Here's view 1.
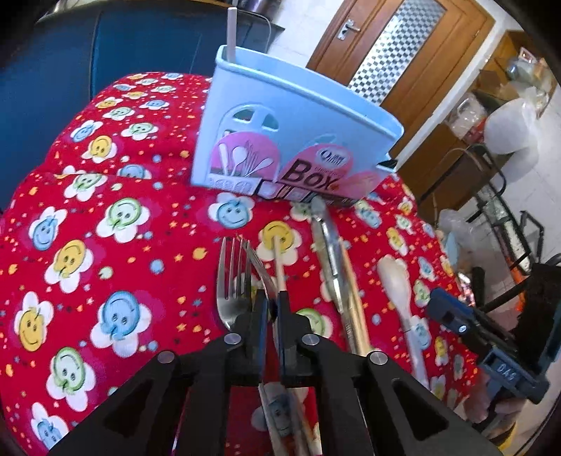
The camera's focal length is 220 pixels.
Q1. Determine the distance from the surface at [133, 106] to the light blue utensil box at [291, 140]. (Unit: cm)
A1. Best guess: 23.2 centimetres.

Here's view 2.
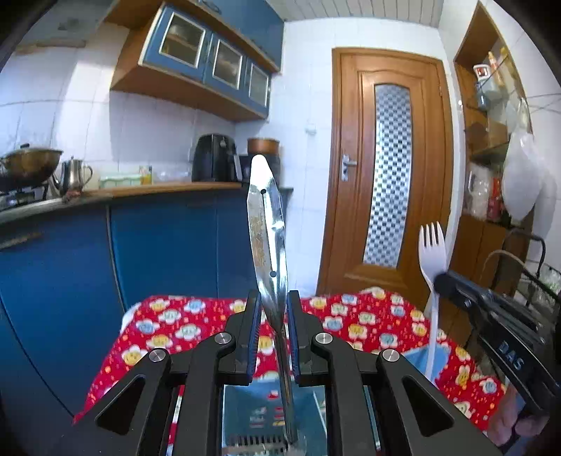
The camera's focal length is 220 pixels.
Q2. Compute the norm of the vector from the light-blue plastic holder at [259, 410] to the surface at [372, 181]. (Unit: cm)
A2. Estimated: 143.3 centimetres.

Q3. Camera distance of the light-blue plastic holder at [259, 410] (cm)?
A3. Roughly 13.3 centimetres from the viewpoint.

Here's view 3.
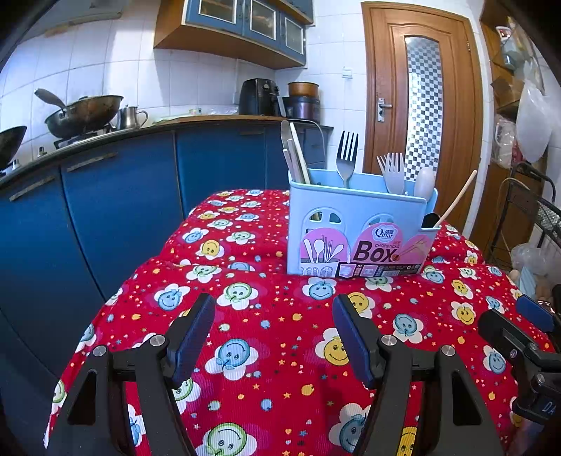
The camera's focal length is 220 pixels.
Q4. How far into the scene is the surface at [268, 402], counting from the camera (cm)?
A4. Estimated at 11.8 centimetres.

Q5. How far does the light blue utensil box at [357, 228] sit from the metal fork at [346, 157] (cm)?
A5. Roughly 8.4 centimetres in a straight line.

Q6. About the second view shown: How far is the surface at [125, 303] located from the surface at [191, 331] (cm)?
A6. About 38.1 centimetres, straight-line.

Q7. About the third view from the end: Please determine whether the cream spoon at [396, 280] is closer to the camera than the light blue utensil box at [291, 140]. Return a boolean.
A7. False

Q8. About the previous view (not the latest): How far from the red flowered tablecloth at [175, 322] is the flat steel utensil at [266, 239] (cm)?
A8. Somewhere around 29.5 centimetres.

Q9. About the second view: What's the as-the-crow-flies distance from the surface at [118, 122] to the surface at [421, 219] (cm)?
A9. Approximately 186.3 centimetres.

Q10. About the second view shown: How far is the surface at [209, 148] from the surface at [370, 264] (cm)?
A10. My estimate is 128.2 centimetres.

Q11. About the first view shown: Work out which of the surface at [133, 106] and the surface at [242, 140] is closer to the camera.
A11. The surface at [242, 140] is in front.

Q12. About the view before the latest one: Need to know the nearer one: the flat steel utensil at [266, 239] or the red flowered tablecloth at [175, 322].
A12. Looks like the flat steel utensil.

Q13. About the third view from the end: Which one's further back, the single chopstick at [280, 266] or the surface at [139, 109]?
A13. The surface at [139, 109] is more distant.

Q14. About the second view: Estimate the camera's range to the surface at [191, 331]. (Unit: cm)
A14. Maybe 31.3 centimetres.

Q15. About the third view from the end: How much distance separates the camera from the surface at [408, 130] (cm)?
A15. The depth is 114.9 centimetres.

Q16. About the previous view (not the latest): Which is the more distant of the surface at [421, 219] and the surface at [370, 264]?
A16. The surface at [370, 264] is deeper.

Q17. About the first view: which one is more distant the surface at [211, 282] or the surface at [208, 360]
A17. The surface at [211, 282], I'd say.

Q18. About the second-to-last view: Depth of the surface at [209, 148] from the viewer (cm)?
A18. Roughly 106.2 centimetres.

